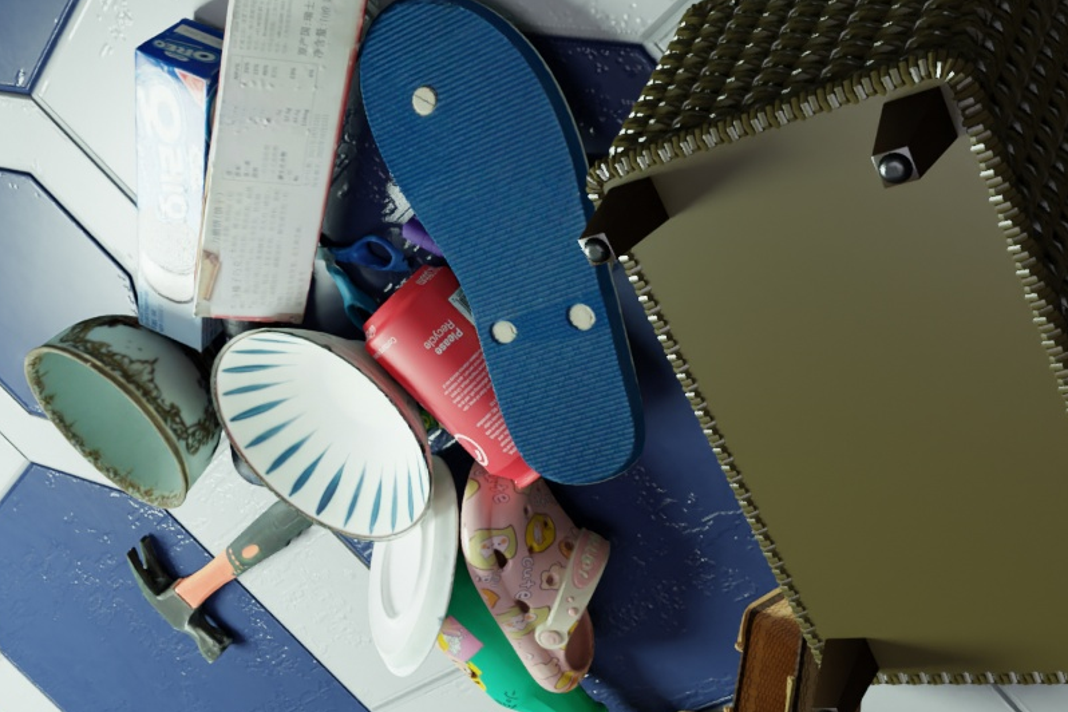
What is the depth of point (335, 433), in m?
0.808
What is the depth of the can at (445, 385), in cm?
77.8
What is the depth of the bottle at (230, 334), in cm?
90.4
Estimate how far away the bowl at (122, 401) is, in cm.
93.1
